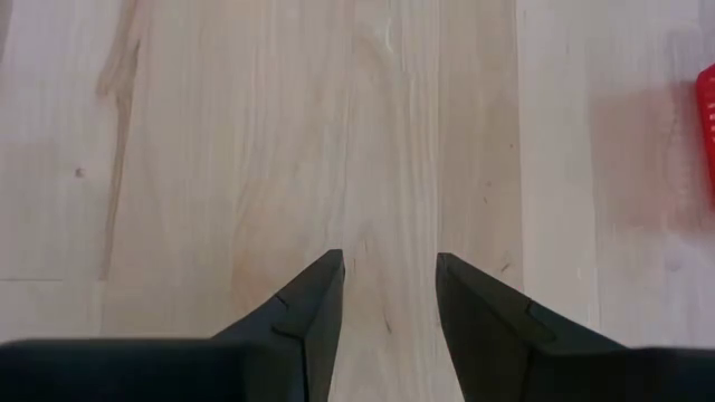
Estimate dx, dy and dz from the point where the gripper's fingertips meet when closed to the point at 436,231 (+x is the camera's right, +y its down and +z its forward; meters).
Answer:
(0.026, -0.004, 0.066)

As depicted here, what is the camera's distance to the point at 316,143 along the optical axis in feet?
0.55

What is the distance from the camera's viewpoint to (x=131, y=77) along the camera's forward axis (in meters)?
0.15

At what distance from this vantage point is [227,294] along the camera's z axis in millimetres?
149

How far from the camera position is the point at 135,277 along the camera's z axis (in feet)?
0.47

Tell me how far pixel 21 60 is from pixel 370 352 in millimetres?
186

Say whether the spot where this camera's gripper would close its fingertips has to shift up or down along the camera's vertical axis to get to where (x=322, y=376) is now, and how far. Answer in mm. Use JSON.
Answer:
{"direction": "down", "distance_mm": 17}

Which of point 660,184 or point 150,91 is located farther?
point 660,184

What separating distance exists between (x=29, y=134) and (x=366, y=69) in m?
0.14

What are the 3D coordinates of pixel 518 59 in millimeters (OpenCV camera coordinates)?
(88, -79, 200)

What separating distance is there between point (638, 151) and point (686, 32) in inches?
3.77

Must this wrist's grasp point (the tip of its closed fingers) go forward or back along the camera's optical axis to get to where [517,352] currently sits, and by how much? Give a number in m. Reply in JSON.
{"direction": "back", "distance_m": 0.046}

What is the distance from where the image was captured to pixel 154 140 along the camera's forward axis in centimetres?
15.1

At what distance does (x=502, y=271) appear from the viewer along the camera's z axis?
180 millimetres

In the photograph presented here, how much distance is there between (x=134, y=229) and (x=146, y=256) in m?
0.01

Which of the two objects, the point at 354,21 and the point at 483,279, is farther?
the point at 354,21

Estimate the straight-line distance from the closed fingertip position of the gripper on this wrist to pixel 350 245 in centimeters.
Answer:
5.7

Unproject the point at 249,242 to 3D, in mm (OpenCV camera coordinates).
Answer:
(-47, 17, 154)

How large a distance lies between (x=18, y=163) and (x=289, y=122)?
105 mm

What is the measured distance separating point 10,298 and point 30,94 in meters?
0.08

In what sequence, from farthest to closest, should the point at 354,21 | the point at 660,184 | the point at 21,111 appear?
the point at 660,184 → the point at 354,21 → the point at 21,111

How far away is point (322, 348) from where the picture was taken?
0.07 meters

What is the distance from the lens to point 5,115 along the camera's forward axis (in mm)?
140

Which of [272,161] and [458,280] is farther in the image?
[272,161]

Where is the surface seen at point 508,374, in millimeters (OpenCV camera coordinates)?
(27, 32, 66)

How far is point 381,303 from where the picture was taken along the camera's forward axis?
16.4 cm

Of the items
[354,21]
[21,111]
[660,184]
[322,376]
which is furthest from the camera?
[660,184]
